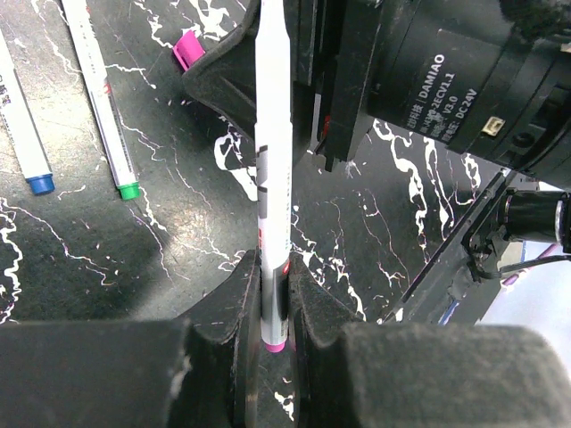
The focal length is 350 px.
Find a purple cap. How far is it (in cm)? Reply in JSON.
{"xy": [187, 49], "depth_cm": 18.7}
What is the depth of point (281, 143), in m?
0.091
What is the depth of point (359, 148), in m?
0.284
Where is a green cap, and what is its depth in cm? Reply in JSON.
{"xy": [129, 191], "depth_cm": 17.6}
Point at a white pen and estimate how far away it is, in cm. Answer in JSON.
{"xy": [87, 51], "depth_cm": 16.0}
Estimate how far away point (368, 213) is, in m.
0.295
